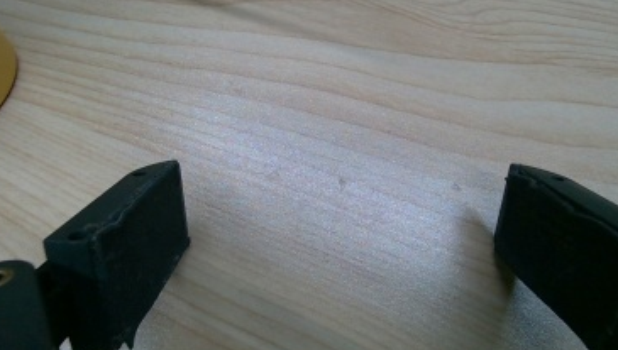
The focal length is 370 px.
Q1. Please report the distance between the lens and the spot at pixel (124,139).
A1. Approx. 114 millimeters.

Q2. Please report the distance between the lens and the spot at pixel (327,315).
A2. Approx. 93 millimeters.

Q3. Please report the distance between the lens and the spot at pixel (312,291).
A3. Approx. 95 millimeters.

Q4. Please report the distance between the lens and the spot at pixel (474,180).
A4. Approx. 109 millimeters.

Q5. Please report the distance between the lens and the spot at pixel (192,146).
A5. Approx. 113 millimeters.

Q6. Please report the distance between the lens and the spot at pixel (281,49).
A6. Approx. 130 millimeters.

